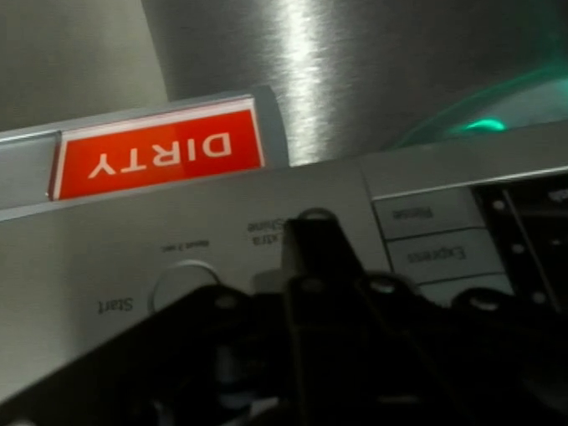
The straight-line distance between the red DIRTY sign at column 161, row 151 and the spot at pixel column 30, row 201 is 5.1 centimeters.
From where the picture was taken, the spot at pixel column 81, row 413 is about 8.6 centimeters away.
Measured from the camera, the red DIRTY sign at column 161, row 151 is 22.8 centimeters away.
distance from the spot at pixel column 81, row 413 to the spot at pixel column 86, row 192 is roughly 14.0 centimeters
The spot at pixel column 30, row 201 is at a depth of 21.3 centimeters.
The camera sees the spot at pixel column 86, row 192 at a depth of 21.5 centimeters.
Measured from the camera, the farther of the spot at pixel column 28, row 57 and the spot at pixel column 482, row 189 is the spot at pixel column 28, row 57.
